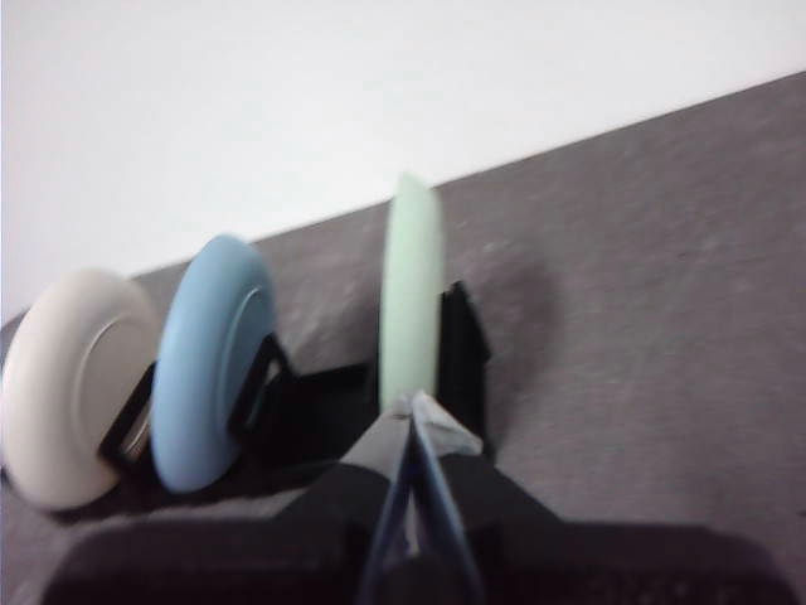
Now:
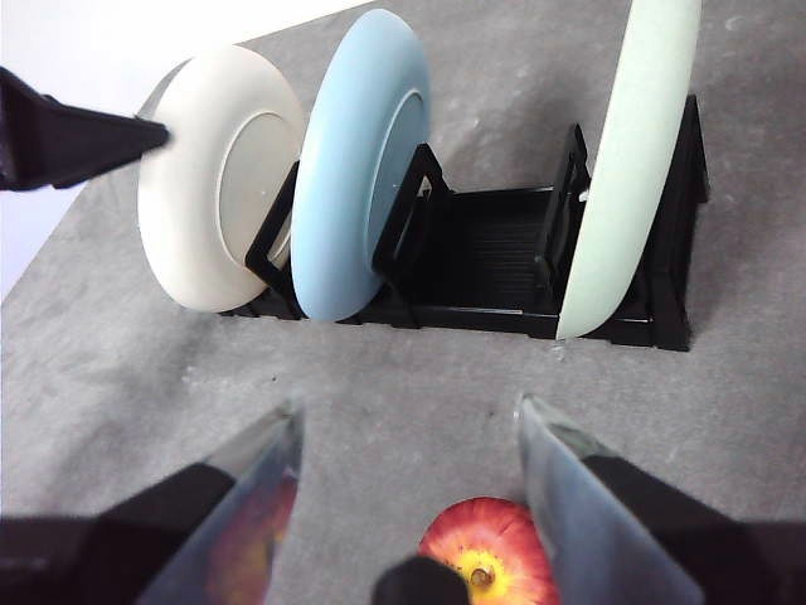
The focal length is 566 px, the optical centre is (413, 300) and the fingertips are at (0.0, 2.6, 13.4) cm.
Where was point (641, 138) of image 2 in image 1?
[411, 283]
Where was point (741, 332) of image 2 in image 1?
[526, 443]
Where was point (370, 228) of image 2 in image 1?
[224, 400]
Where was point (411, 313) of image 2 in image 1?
[265, 480]
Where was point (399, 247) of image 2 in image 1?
[252, 419]
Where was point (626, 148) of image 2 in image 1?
[402, 289]
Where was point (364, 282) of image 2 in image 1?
[220, 451]
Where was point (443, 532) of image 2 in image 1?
out of view
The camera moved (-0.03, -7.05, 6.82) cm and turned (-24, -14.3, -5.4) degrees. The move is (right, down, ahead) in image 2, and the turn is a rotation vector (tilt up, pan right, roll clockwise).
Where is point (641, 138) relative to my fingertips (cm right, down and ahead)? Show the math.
Same point in image 1: (411, 283)
Lens distortion: small
Without the rotation = (411, 283) rotated by (24, 14.3, 5.4) degrees = (580, 29)
Parallax in y = 29 - 138 = -109 px
Pixels from centre = 29 - 300 = -271 px
Depth = (focal length · move down - pixels from centre · move ahead) / parallax = (566 · (-7.05) - (-271) · 6.82) / (-109) = (-3990.3 - (-1848.22)) / (-109) = -2142.08 / (-109) = 19.7 cm
Right of the camera = (x - centre x) · depth / focal length = (641 - 413) · 19.7 / 566 = 7.9 cm
Down from the camera = (y - centre y) · depth / focal length = (138 - 300) · 19.7 / 566 = -5.6 cm
Offset = (right, down, depth) - fingertips = (7.9, -5.6, 19.7) - (0.0, 2.6, 13.4) = (7.9, -8.2, 6.3) cm
Between the fingers? no
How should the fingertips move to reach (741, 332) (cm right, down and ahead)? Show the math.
Same point in image 1: (526, 443)
Lens distortion: small
Without the rotation = (526, 443) rotated by (24, 14.3, 5.4) degrees = (678, 221)
Parallax in y = 221 - 332 = -111 px
Pixels from centre = 221 - 300 = -79 px
Depth = (focal length · move down - pixels from centre · move ahead) / parallax = (566 · (-7.05) - (-79) · 6.82) / (-111) = (-3990.3 - (-538.78)) / (-111) = -3451.52 / (-111) = 31.1 cm
Right of the camera = (x - centre x) · depth / focal length = (741 - 413) · 31.1 / 566 = 18.0 cm
Down from the camera = (y - centre y) · depth / focal length = (332 - 300) · 31.1 / 566 = 1.8 cm
Offset = (right, down, depth) - fingertips = (18.0, 1.8, 31.1) - (0.0, 2.6, 13.4) = (18.0, -0.8, 17.7) cm
Between the fingers? no
